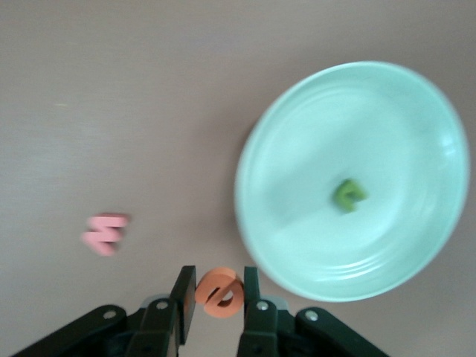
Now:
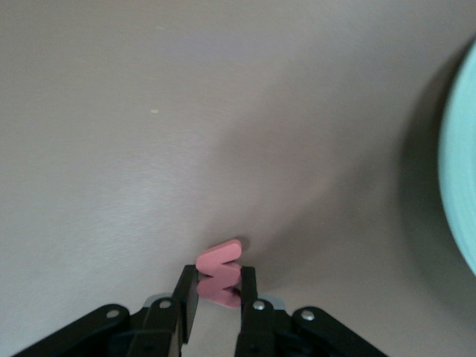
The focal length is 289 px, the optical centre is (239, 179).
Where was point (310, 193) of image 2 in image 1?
[169, 182]
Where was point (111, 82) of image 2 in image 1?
[27, 75]
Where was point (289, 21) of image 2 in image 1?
[171, 63]
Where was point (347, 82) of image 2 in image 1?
[203, 114]
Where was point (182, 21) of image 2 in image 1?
[91, 43]
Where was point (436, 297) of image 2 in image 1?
[238, 256]
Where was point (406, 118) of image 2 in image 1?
[237, 144]
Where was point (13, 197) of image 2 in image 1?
out of view
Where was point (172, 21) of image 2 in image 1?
[83, 40]
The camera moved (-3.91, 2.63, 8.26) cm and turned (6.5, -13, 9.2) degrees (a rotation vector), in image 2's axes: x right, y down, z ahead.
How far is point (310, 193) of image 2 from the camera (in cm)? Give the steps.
In image 1: (169, 182)
Lens distortion: small
Corrected for the turn = (169, 182) rotated by (-6.5, 13, -9.2) degrees = (239, 220)
Parallax in x = 239 - 310 = -71 px
Pixels from centre = 239 - 239 = 0 px
Depth = (focal length * move right - pixels from centre * move ahead) / parallax = (289 * (-3.91) - 0 * 8.26) / (-71) = (-1129.99 - 0) / (-71) = -1129.99 / (-71) = 15.9 cm
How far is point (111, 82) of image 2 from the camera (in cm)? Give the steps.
In image 1: (27, 75)
Lens distortion: small
Corrected for the turn = (27, 75) rotated by (-6.5, 13, -9.2) degrees = (109, 146)
Parallax in y = 146 - 82 = 64 px
Pixels from centre = 146 - 179 = -33 px
Depth = (focal length * move down - pixels from centre * move ahead) / parallax = (289 * 2.63 - (-33) * 8.26) / 64 = (760.07 - (-272.58)) / 64 = 1032.65 / 64 = 16.1 cm
